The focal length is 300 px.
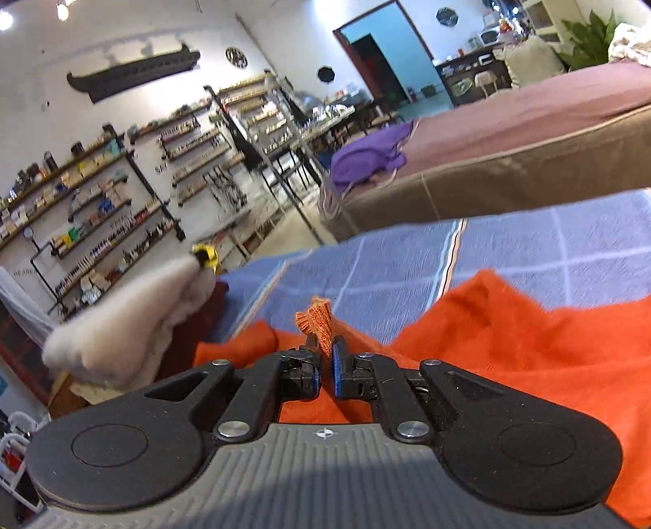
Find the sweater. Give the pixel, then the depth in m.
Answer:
(530, 347), 0.193 m

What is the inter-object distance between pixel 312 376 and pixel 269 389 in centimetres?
2.4

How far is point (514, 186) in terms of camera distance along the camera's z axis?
2.079 ft

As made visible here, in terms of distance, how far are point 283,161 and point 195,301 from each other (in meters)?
3.65

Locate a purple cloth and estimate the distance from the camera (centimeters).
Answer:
[367, 154], 87.4 centimeters

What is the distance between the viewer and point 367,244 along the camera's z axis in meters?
0.49

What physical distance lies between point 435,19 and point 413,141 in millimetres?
4104

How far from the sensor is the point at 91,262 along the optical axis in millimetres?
1872

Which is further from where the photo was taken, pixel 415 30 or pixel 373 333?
pixel 415 30

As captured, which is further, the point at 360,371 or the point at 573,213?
the point at 573,213

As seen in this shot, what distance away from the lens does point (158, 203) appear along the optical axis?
2.42 metres

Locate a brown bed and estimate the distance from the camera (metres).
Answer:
[530,134], 0.581 metres

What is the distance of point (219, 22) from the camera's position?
3456mm

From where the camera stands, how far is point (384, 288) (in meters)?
0.40

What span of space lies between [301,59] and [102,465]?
5.29 m

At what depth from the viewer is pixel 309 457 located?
5.0cm

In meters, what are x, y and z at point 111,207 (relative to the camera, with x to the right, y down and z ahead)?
(-1.795, -0.481, 2.076)

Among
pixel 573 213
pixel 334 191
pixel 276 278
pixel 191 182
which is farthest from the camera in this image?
pixel 191 182

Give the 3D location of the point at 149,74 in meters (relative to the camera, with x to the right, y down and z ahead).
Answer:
(-1.941, -2.100, 2.472)

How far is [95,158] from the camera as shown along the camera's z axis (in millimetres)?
1988
